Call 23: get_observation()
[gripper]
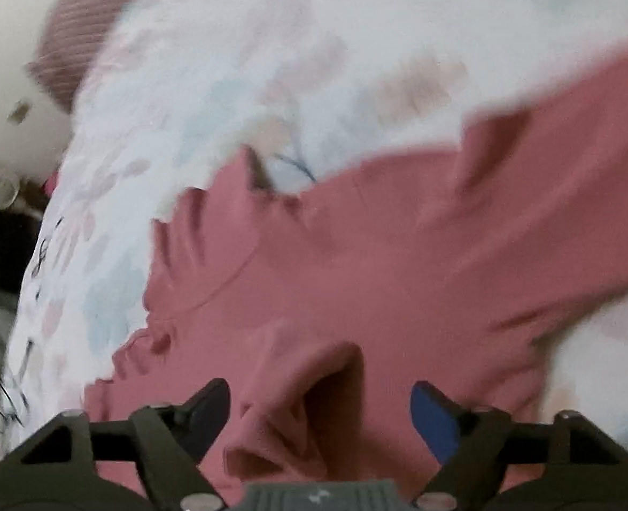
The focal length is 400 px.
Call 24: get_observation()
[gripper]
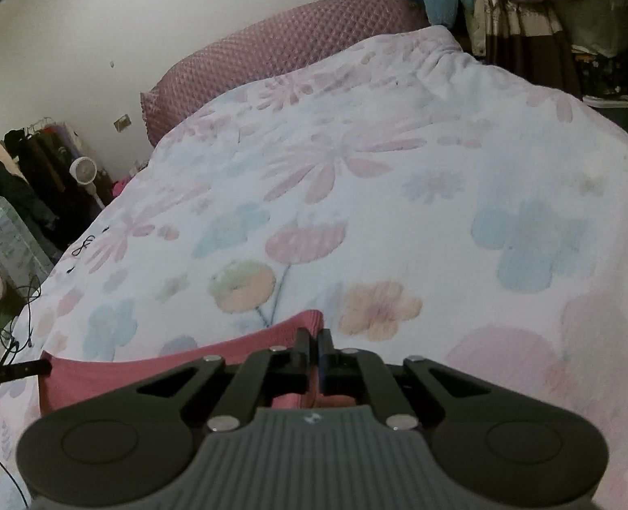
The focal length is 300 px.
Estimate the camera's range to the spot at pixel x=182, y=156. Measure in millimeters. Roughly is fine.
1236
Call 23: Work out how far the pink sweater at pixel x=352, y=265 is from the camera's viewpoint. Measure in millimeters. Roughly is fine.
231
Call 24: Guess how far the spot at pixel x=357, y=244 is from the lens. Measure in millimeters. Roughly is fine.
343
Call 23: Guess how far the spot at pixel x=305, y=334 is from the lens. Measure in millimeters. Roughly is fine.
223
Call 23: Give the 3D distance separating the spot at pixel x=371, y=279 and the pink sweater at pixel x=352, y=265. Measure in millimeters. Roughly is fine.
18
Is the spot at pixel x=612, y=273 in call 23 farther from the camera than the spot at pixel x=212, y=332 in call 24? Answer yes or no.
No
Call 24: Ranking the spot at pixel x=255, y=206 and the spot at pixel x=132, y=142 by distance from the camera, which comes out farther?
spot at pixel x=132, y=142
